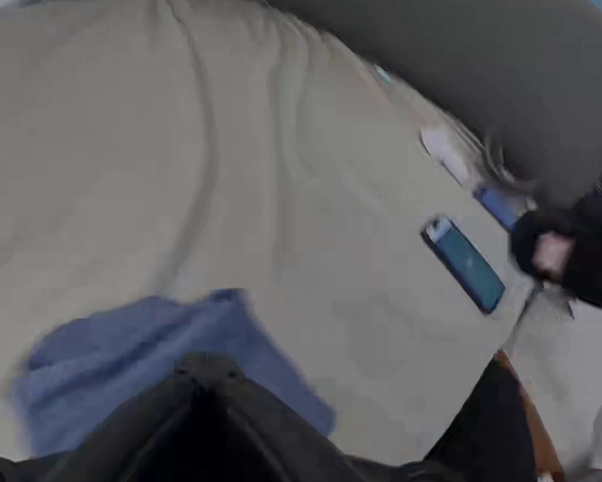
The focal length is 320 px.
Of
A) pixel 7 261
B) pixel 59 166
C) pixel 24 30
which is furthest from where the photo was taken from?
pixel 24 30

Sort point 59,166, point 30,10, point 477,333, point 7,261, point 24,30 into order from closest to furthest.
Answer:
point 7,261, point 59,166, point 477,333, point 24,30, point 30,10

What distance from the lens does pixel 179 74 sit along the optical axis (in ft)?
1.655

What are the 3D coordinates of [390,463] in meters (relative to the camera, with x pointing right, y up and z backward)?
(0.100, -0.211, -0.263)

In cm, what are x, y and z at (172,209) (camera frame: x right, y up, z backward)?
(-14.1, 3.5, -33.2)

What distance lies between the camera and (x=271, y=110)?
0.518 m

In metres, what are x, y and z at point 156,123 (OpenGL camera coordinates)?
(-0.201, 0.170, -0.405)

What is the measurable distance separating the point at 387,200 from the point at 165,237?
331 mm

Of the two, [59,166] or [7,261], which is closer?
[7,261]

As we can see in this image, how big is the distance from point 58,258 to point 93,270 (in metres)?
0.040

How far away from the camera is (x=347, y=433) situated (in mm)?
268

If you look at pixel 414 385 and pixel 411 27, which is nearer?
pixel 414 385

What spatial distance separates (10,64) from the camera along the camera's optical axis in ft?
1.249

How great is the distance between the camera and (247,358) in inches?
9.98

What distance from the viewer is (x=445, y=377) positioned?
0.342 metres

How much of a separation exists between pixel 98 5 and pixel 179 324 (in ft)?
3.310

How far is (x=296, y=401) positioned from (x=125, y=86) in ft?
1.720

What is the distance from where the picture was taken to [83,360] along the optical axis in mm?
203

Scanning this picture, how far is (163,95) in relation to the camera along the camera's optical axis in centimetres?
45.1

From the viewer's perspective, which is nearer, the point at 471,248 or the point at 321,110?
the point at 471,248

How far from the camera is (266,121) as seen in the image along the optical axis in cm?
49.4

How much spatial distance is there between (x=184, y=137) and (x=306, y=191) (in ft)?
0.606

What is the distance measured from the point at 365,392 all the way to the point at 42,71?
713 millimetres
